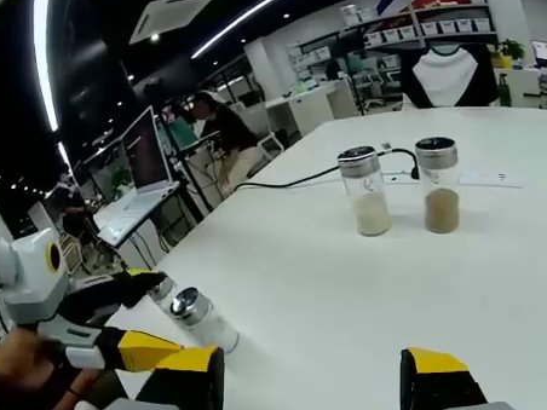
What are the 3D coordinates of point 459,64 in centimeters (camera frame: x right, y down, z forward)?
(70.4, -60.6, 71.0)

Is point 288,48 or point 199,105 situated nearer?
point 199,105

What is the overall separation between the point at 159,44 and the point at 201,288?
4.295 meters

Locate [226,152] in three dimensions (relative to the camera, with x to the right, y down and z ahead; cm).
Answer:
(-41.3, -45.9, 218.8)

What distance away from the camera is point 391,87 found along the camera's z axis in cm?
371.1

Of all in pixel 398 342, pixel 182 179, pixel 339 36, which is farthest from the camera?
pixel 339 36

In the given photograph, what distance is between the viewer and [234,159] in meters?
2.180

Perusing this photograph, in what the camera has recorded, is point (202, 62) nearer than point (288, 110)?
No

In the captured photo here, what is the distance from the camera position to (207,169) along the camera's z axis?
213.0 cm

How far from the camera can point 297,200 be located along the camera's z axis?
1.839ft

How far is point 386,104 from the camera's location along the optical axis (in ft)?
12.794

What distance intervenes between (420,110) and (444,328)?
91.3 cm

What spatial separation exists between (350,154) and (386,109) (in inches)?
161.29

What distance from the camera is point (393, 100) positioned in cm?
381.5

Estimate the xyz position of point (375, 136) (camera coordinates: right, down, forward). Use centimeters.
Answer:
(31.1, -22.4, 73.3)

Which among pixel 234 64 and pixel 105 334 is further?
pixel 234 64

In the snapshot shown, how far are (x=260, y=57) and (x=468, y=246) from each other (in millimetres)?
6301

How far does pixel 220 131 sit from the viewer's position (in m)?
2.117

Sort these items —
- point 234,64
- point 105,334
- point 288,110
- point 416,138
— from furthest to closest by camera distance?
point 234,64, point 288,110, point 416,138, point 105,334

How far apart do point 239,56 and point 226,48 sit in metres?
0.379

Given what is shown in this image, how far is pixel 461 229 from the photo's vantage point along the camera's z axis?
27.9 cm

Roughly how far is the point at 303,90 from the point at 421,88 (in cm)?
302.6

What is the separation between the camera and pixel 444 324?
188 millimetres
